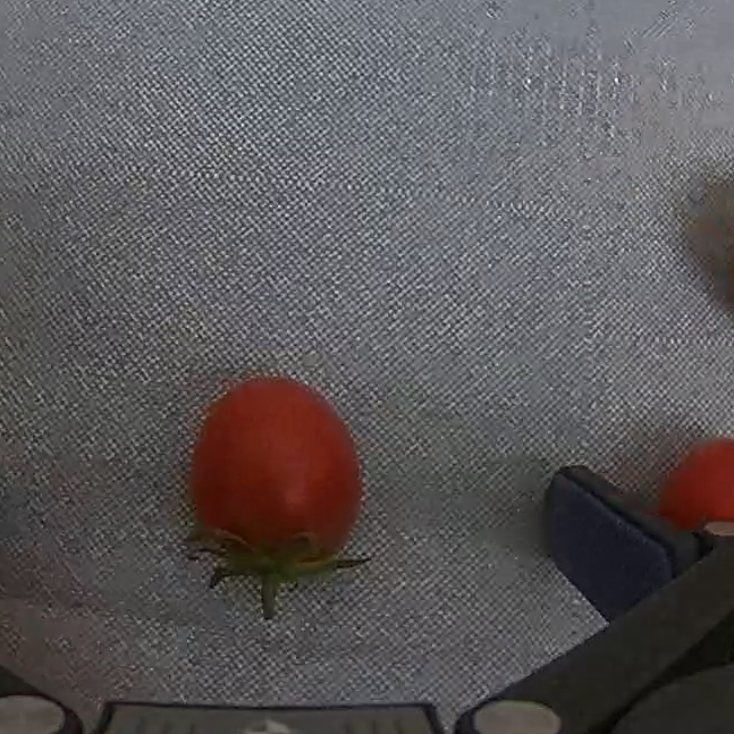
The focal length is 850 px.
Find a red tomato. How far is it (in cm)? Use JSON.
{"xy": [277, 462], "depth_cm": 13.6}
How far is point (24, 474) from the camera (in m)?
0.151
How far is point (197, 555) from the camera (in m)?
0.145
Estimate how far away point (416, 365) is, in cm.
15.5
